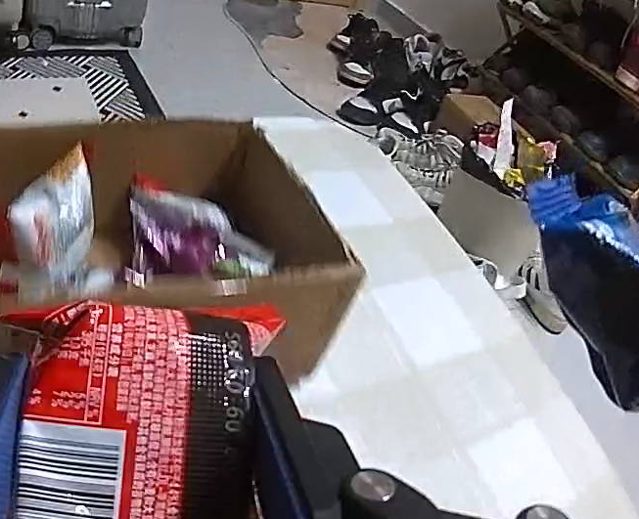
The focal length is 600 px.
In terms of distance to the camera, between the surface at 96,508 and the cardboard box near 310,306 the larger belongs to the cardboard box near 310,306.
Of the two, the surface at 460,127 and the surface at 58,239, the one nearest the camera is the surface at 58,239.
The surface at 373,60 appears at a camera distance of 212 centimeters.
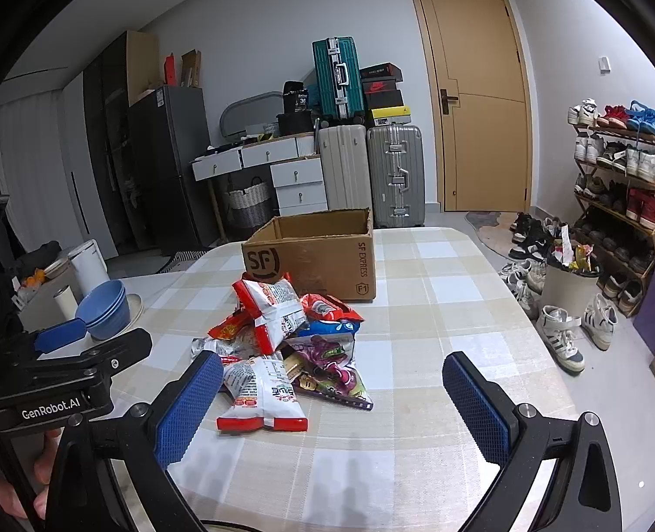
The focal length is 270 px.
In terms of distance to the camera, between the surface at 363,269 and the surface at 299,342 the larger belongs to the surface at 363,269.
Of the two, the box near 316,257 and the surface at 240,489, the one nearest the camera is the surface at 240,489.
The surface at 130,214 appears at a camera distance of 240 centimeters.
